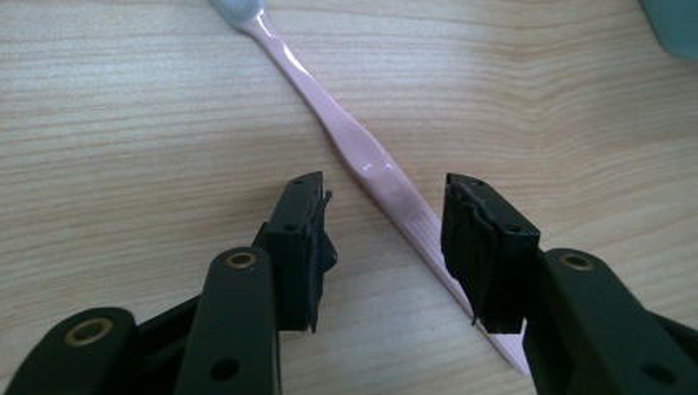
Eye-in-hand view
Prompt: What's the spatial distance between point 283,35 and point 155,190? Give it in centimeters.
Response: roughly 6.0 centimeters

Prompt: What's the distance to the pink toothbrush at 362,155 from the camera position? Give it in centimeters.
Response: roughly 11.7 centimeters

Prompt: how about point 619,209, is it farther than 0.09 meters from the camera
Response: yes

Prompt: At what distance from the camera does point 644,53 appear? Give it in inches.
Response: roughly 5.3 inches

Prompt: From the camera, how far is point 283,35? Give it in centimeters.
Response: roughly 10.7 centimeters

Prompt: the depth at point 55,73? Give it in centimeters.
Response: roughly 9.7 centimeters

